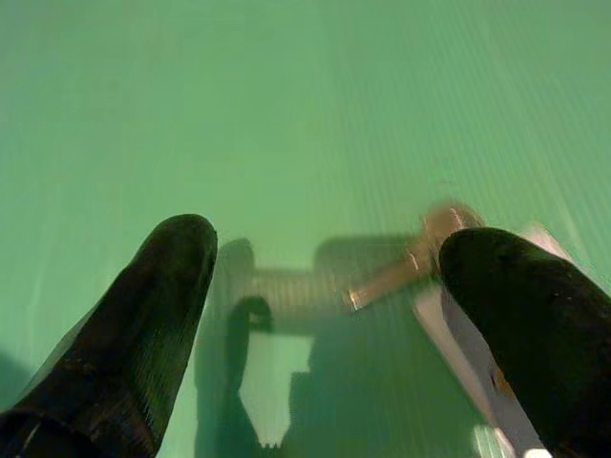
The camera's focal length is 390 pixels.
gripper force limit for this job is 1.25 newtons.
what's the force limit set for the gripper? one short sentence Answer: the gripper force limit is 1.25 newtons.
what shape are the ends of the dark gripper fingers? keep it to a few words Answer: rounded, blunt tips
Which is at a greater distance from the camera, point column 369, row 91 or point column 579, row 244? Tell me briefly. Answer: My answer is point column 369, row 91.
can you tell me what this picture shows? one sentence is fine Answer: two dark gripper fingers reach over a green surface, with a blurry shiny metal piece and a pale strip-like object near the right finger and shadows below.
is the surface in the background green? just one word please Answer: yes
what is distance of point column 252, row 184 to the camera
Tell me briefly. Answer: Close to 14.8 centimetres.
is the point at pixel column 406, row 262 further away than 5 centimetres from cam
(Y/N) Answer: Y.
